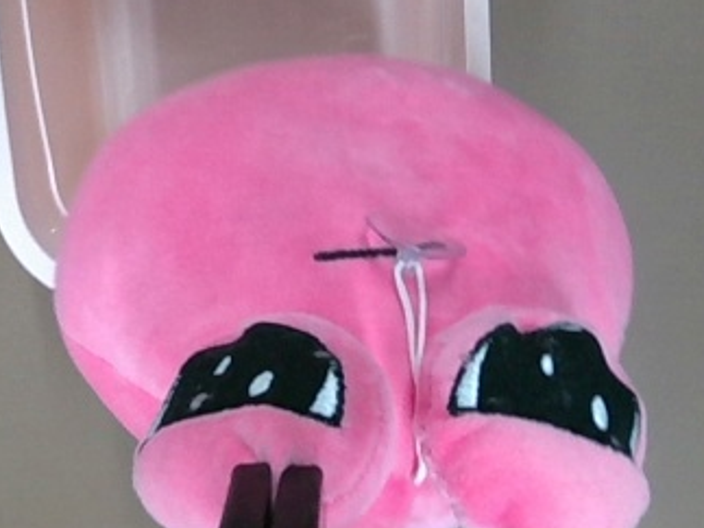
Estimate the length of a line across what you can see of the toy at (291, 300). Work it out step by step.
Real size ~ 14.8 cm
Edges: (58, 284), (623, 325)
Apparent size = sqrt((623 - 58)**2 + (325 - 284)**2) = 566 px
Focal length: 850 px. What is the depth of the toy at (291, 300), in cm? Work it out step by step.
Depth = focal length * real size / apparent size = 850 * 14.8 / 566 = 22.2 cm
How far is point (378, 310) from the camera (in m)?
0.200
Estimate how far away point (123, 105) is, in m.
0.521
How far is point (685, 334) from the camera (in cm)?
55.5
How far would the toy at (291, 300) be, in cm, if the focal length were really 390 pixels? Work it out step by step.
Depth = focal length * real size / apparent size = 390 * 14.8 / 566 = 10.2 cm
